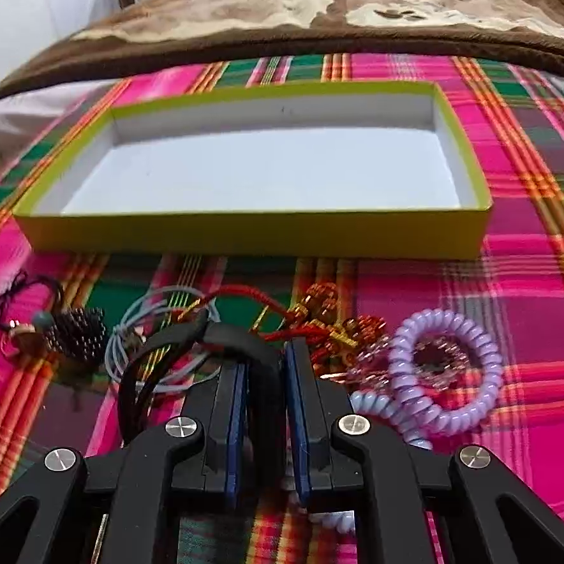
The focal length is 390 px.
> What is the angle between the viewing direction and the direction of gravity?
39 degrees
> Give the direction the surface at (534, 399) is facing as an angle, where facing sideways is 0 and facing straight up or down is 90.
90 degrees
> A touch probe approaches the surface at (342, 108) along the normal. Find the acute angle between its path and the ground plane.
20 degrees
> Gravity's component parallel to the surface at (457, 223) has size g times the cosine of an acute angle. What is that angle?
1 degree
